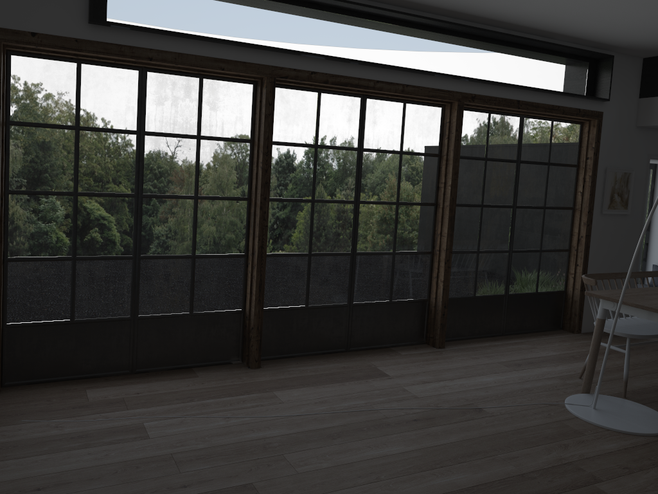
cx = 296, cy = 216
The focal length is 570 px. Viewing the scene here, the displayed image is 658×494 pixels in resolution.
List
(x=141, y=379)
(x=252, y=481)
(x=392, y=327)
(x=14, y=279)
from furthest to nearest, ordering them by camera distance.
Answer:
(x=392, y=327) → (x=141, y=379) → (x=14, y=279) → (x=252, y=481)

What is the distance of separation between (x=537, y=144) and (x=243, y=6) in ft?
10.4

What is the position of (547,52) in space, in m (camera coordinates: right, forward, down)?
(2.39, 5.42, -1.56)

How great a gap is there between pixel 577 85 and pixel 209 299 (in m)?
4.19

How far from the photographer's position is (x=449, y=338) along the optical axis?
528 cm

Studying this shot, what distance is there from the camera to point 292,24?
4.29 m

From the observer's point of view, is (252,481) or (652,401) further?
(652,401)

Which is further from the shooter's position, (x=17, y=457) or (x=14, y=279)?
(x=14, y=279)

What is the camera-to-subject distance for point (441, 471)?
2938 millimetres

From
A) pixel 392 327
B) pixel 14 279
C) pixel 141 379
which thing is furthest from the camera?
pixel 392 327

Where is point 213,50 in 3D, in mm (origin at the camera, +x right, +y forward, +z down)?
(-578, 3917, -1144)

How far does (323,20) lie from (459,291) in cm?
271

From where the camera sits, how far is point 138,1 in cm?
380

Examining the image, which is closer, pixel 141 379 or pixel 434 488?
pixel 434 488

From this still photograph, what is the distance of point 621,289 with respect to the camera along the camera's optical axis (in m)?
4.25

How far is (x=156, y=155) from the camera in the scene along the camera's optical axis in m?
3.96

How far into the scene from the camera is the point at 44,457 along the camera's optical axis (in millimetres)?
2859

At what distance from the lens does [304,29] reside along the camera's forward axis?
4330mm

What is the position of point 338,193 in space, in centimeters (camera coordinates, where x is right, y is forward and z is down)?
(35, 462, -19)

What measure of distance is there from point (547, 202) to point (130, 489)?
15.3 feet

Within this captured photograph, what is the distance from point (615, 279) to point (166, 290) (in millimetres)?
3602

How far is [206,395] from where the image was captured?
12.3 ft

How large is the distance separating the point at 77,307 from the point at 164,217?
836 mm
